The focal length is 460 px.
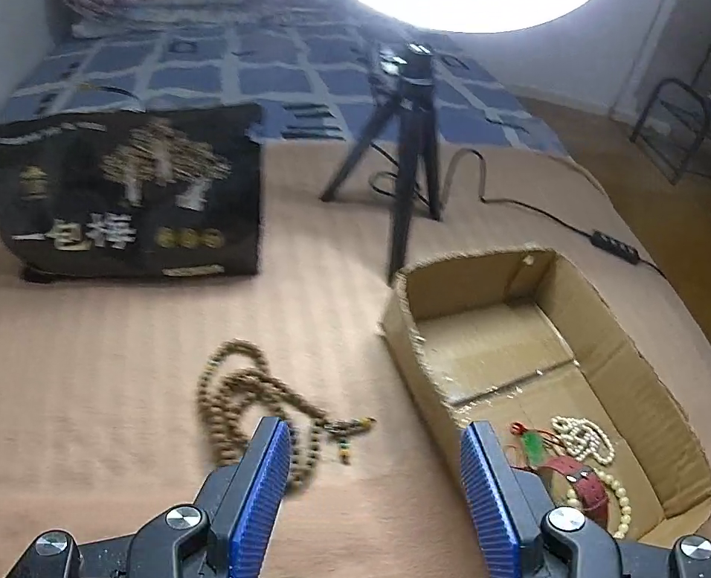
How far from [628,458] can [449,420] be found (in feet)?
0.58

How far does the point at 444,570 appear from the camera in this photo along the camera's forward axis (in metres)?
0.24

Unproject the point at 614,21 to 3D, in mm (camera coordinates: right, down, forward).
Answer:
(1080, -1159, 1475)

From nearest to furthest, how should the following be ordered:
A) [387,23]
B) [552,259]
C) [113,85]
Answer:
[552,259] → [113,85] → [387,23]

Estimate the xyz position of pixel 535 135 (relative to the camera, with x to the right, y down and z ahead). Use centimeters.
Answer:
(30.1, -26.3, 70.3)

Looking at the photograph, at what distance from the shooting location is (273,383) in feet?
1.00

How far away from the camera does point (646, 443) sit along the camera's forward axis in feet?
0.96

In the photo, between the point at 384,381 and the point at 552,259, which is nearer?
the point at 384,381

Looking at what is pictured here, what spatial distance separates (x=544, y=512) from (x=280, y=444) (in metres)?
0.07

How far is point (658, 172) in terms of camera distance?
5.043ft

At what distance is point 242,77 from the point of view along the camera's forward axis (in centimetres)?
68.5

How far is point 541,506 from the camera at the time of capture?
0.08m

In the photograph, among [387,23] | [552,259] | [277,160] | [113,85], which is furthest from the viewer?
[387,23]

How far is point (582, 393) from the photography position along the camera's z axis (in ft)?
1.11

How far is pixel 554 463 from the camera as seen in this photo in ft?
0.81

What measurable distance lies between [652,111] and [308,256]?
2.28 meters

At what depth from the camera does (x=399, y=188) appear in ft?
1.22

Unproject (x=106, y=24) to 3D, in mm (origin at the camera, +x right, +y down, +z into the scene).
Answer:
(-555, -595, 784)

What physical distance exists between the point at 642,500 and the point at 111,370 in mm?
413

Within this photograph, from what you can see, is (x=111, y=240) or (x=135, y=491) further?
(x=111, y=240)

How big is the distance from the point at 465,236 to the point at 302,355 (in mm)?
227

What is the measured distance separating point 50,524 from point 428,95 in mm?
409

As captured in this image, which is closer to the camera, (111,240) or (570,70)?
(111,240)
